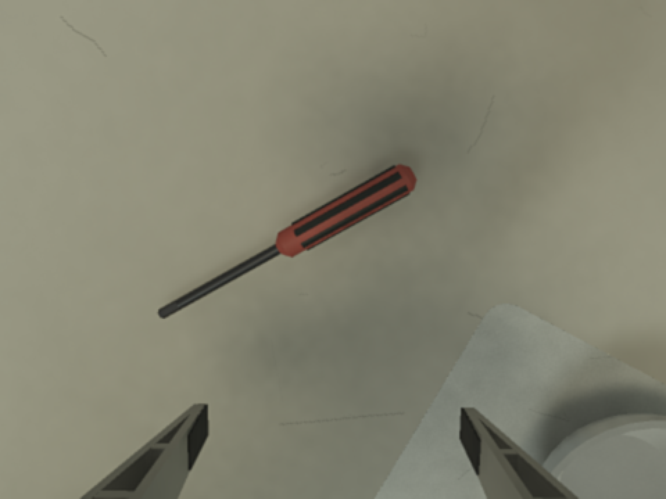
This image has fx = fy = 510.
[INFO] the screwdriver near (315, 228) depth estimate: 20.6 centimeters
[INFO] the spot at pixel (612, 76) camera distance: 20.1 centimeters
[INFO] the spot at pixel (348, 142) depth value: 21.3 centimeters
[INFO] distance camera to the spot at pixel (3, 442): 24.6 centimeters
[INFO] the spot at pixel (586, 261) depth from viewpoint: 21.2 centimeters
